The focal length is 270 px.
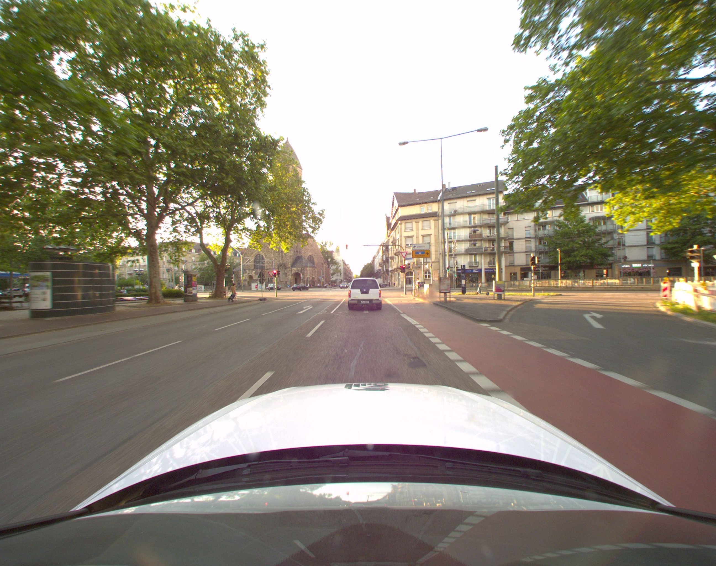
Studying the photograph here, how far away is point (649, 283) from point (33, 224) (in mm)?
61638

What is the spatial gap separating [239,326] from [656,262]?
66.5 m

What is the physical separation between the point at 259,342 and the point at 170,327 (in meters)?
6.46

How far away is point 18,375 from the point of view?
5020 millimetres

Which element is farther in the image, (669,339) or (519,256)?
(519,256)

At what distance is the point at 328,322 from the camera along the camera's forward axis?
1027 cm

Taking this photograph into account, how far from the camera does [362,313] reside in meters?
13.2

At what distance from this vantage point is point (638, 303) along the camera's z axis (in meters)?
15.4

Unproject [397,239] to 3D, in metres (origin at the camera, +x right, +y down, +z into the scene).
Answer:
(8.23, -9.78, 63.38)

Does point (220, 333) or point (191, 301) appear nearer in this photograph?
point (220, 333)

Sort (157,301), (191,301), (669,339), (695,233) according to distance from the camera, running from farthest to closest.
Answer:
(695,233) → (191,301) → (157,301) → (669,339)

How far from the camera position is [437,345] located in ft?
20.6

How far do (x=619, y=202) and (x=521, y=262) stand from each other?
131 feet

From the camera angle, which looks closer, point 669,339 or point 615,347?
point 615,347

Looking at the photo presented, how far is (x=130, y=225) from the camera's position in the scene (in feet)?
81.0

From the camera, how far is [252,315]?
535 inches

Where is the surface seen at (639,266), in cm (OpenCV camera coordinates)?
(4873, -269, 4728)

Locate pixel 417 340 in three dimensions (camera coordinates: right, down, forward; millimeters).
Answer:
(1396, 1495, 6890)

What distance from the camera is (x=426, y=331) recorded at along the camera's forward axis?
800cm

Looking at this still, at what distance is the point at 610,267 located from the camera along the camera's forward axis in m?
48.8

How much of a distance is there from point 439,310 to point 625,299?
13993 mm

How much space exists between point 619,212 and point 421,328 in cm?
1914

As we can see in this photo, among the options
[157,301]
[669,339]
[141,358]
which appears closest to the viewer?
[141,358]
